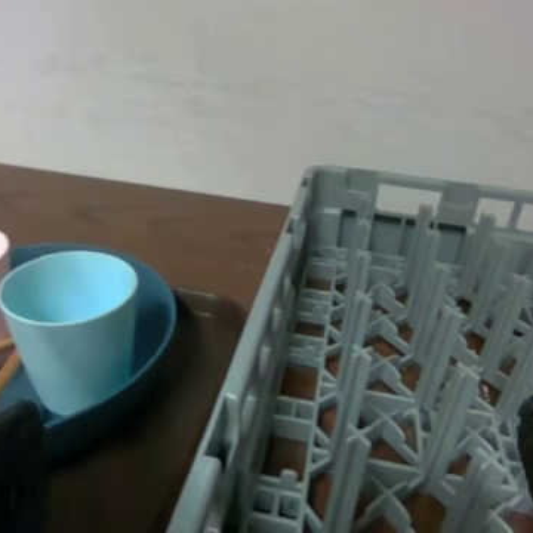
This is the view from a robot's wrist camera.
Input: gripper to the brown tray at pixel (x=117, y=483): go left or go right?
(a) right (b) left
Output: b
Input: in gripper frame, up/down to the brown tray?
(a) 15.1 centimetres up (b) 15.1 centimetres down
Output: b
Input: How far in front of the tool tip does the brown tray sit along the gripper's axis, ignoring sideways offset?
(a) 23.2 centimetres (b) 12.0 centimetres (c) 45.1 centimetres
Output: b
